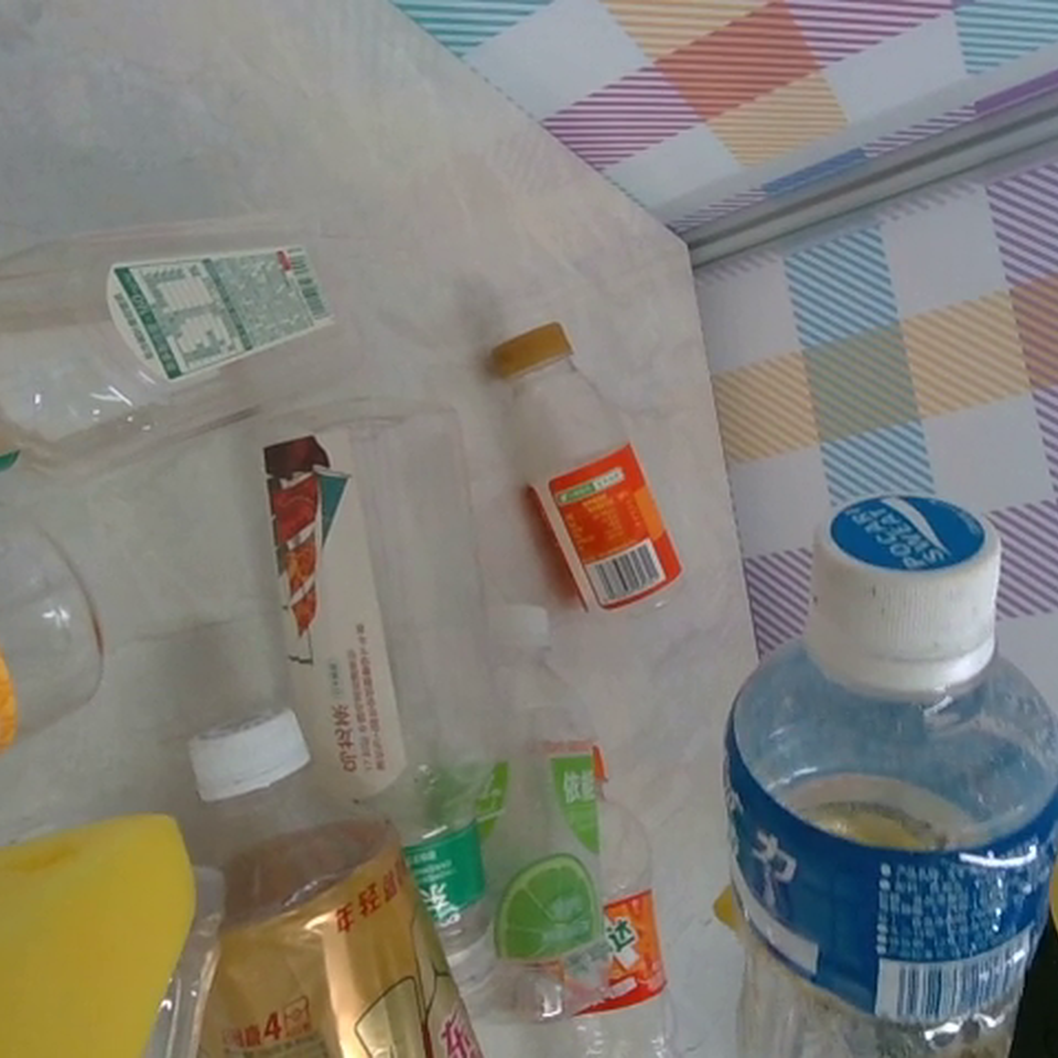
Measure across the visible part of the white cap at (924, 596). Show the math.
True span: about 3.1 cm
Endpoints: (811, 584), (995, 605)
Span in the image = sqrt((995 - 811)^2 + (605 - 584)^2) = 185 px
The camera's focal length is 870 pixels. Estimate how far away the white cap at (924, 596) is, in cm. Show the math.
Depth = focal length * true span / span in the image = 870 * 3.1 / 185 = 14.6 cm
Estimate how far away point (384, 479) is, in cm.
27.8
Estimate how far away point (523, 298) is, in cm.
50.7
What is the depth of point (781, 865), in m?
0.154
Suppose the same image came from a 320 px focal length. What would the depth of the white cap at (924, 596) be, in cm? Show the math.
Depth = focal length * true span / span in the image = 320 * 3.1 / 185 = 5.4 cm
